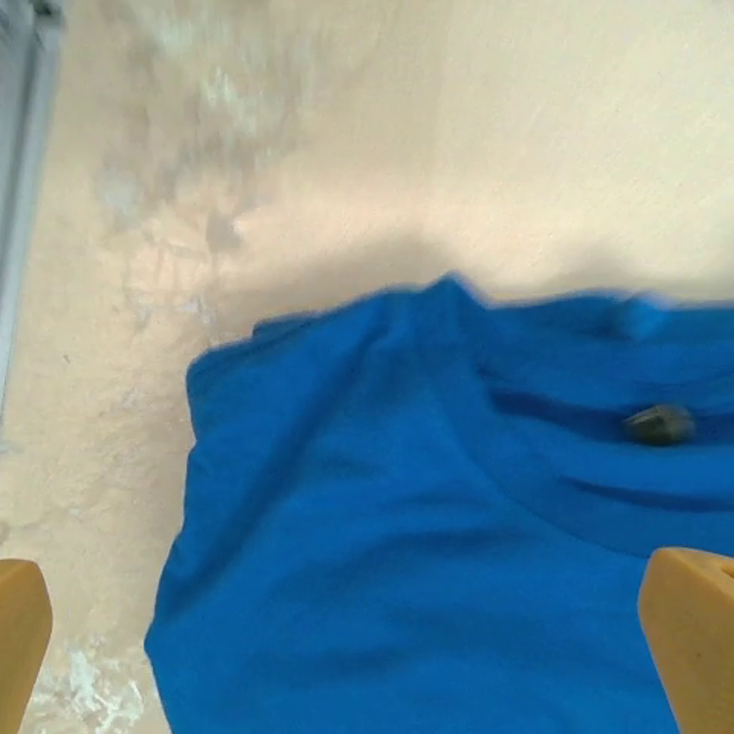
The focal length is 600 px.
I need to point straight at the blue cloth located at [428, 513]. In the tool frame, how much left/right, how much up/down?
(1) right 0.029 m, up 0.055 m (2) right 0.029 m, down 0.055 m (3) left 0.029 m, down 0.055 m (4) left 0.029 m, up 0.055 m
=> 2
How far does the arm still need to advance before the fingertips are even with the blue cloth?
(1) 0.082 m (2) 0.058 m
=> 1
